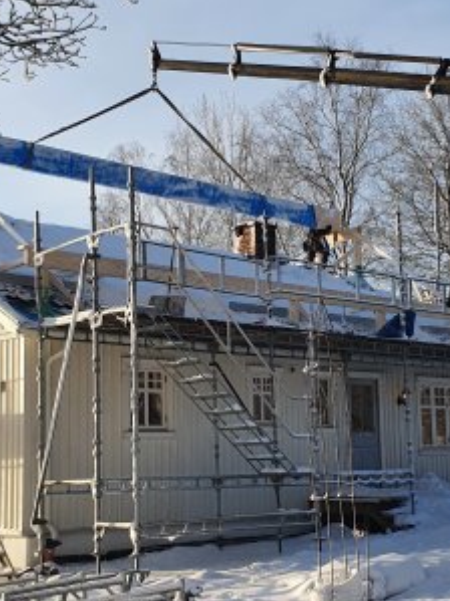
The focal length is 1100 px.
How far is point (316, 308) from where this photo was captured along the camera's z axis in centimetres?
2138

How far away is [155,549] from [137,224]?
5.21 m

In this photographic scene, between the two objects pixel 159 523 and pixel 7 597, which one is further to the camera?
pixel 159 523

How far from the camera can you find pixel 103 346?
58.2 feet

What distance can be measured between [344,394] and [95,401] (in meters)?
7.24

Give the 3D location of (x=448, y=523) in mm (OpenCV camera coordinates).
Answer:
(4087, 4071, 19813)

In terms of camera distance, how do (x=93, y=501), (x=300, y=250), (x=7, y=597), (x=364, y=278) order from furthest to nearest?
(x=300, y=250) > (x=364, y=278) > (x=93, y=501) > (x=7, y=597)

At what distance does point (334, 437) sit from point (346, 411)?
0.64m

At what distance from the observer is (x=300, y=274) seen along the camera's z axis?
79.2 ft

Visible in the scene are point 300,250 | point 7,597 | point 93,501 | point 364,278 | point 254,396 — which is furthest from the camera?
point 300,250

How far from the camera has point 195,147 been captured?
4205 centimetres

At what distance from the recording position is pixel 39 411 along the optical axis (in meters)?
17.1

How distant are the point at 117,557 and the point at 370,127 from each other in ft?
84.3

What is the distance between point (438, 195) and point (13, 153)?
21.2 m

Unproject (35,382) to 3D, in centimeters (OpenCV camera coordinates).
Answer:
(-299, 130, 1730)

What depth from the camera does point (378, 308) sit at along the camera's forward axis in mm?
22442

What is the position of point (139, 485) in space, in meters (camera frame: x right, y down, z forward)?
(-1.29, 2.80, 16.49)

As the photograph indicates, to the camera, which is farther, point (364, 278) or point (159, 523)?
point (364, 278)

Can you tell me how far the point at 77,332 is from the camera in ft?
55.8

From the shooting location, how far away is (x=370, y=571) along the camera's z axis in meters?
12.2

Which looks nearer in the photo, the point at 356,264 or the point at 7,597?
the point at 7,597

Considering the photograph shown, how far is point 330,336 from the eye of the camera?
20092 mm

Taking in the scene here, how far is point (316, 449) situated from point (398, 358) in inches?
151
